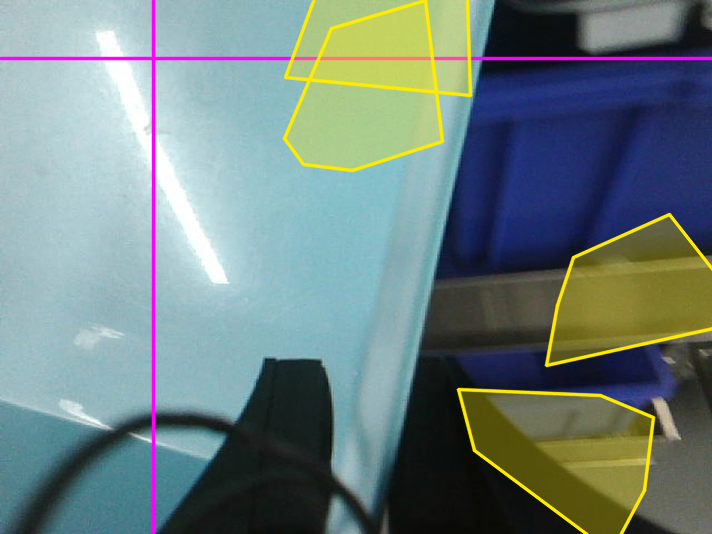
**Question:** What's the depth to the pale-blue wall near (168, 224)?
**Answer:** approx. 18.8 cm

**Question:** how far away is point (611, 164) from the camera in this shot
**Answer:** approx. 34.3 cm

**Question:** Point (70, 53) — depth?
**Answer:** approx. 19.3 cm

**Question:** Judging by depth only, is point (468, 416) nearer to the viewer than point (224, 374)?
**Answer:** yes

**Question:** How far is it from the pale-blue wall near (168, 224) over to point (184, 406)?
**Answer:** approx. 7.7 cm

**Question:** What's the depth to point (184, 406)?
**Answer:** approx. 21.9 cm

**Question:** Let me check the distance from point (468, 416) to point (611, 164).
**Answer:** approx. 30.4 cm

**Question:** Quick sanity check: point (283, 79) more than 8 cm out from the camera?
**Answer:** yes

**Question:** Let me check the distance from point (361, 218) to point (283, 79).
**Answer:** approx. 5.5 cm

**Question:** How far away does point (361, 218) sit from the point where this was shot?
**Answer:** approx. 20.0 cm

